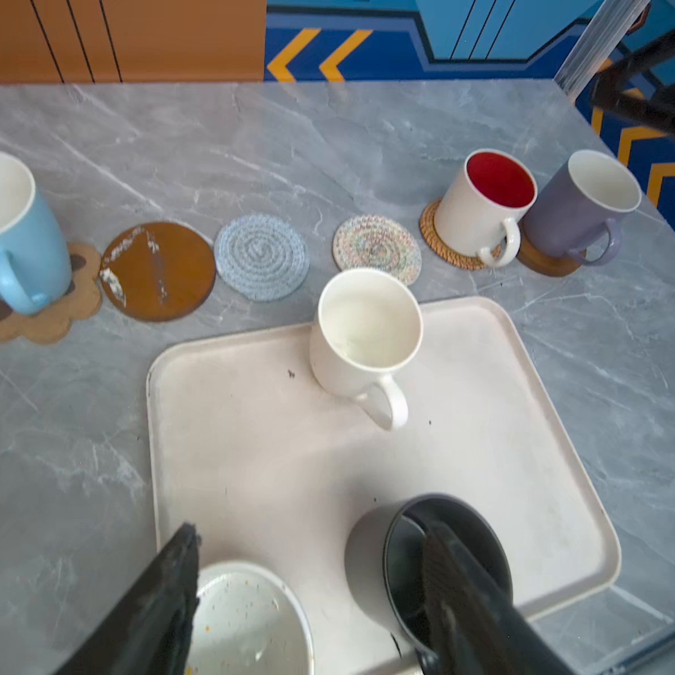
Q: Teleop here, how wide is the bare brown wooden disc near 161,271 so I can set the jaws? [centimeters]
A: Roughly 11 cm
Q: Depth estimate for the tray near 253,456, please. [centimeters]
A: Roughly 33 cm
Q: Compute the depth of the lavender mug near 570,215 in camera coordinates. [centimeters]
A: Roughly 43 cm
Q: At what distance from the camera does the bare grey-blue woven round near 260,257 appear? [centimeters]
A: Roughly 41 cm
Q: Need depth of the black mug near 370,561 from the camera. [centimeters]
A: Roughly 24 cm
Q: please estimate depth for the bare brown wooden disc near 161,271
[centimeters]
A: Roughly 38 cm
